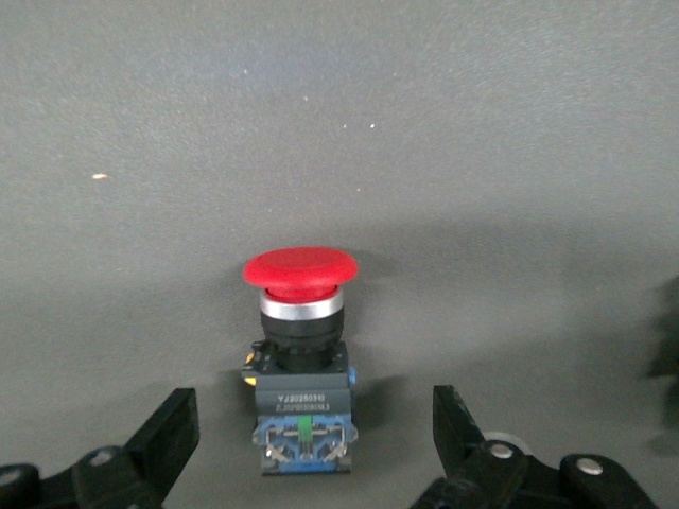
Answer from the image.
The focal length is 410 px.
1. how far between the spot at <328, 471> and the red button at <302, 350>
Roughly 0.046 meters in a straight line.
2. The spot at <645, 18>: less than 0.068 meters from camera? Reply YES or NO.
NO
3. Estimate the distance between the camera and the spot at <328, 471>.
Depth: 0.147 meters.
